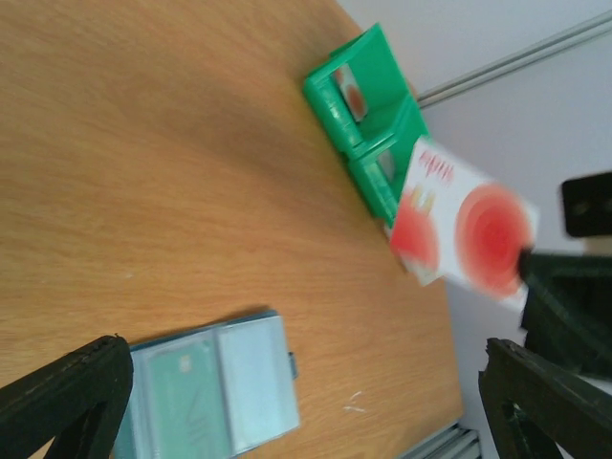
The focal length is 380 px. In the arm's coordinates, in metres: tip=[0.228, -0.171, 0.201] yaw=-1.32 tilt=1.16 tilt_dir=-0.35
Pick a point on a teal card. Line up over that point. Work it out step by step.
Teal card: pixel (182, 382)
Spot straight below the gripper: (28, 369)
Gap right in the picture ≈ 0.090 m
Gap up in the picture ≈ -0.004 m
Picture right, in the arm's axes = (cos(yaw), sin(yaw)) = (cos(-1.32), sin(-1.32)) = (0.248, -0.969)
Picture up, in the arm's axes = (-sin(yaw), cos(yaw)) = (0.969, 0.248)
Move = gap right * picture right + gap up * picture up = 0.090 * (0.248, -0.969) + (-0.004) * (0.969, 0.248) = (0.018, -0.088) m
Target = tip + move = (0.228, -0.171) + (0.018, -0.088) = (0.246, -0.259) m
Length of the move = sqrt(0.018^2 + (-0.088)^2) = 0.090 m
Lined up before the move (within 0.02 m)? 0.090 >= 0.02, so no
